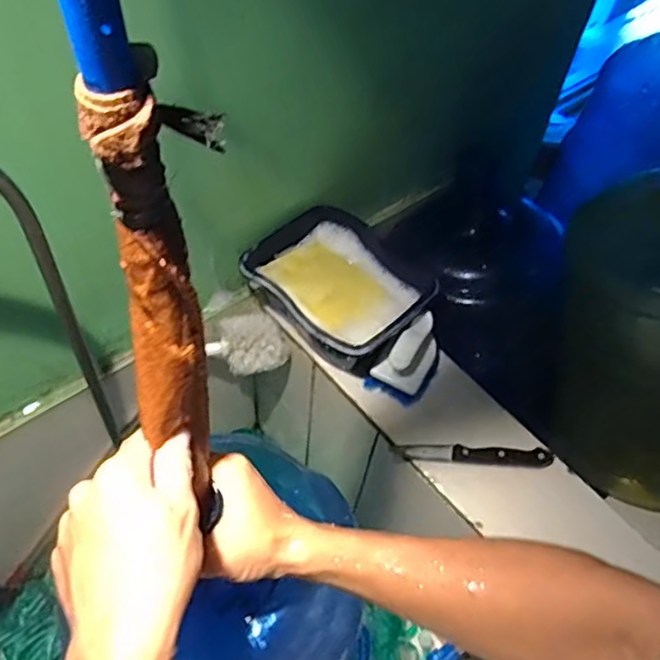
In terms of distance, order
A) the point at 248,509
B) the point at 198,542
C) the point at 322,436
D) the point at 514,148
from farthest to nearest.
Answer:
the point at 514,148
the point at 322,436
the point at 248,509
the point at 198,542

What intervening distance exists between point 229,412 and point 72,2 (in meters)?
0.884

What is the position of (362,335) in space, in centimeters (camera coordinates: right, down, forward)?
(3.7, 0.6, 70.7)

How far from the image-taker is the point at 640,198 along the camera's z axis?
67.4 centimetres

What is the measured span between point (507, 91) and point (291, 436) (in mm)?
709

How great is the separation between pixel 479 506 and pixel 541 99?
2.466ft

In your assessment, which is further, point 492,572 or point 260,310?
point 260,310

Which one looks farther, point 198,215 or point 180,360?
point 198,215

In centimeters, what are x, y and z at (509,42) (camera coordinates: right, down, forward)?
(29.8, -47.7, 102.4)

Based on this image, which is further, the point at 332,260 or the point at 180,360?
the point at 332,260

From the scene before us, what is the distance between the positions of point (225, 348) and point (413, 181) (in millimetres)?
504

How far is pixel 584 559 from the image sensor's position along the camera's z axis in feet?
1.286

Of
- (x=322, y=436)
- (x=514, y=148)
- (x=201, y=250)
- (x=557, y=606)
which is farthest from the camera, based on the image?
(x=514, y=148)

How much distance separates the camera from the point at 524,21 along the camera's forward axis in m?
0.993

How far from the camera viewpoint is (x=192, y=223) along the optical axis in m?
0.731

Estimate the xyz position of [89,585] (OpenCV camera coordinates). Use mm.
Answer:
(-120, 127, 307)

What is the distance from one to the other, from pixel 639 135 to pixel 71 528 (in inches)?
31.47

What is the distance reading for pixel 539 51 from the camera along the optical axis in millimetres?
1012

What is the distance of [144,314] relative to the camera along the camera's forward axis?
320mm

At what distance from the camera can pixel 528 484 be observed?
67.0 centimetres

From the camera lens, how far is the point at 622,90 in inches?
31.04

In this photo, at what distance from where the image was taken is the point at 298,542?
1.411 ft

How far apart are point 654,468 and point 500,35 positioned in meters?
0.722
